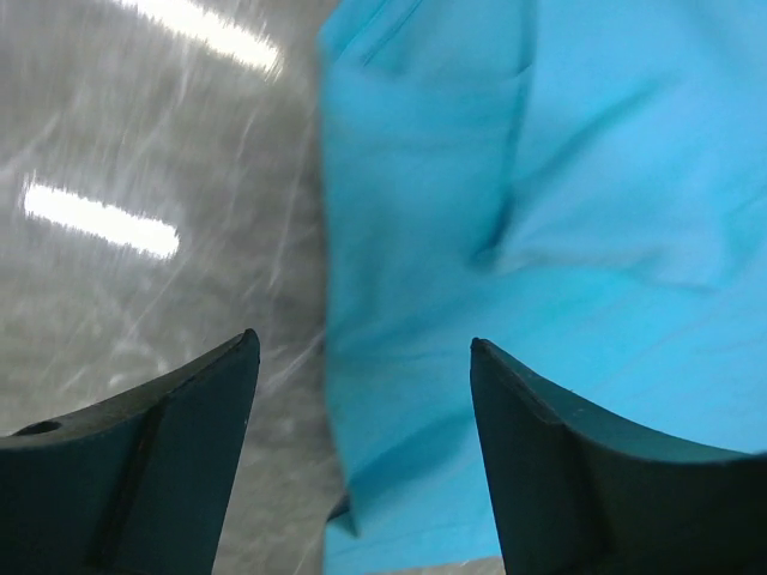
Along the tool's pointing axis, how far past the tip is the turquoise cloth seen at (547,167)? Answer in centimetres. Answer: 9.3 centimetres
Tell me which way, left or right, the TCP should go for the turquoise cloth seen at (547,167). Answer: right
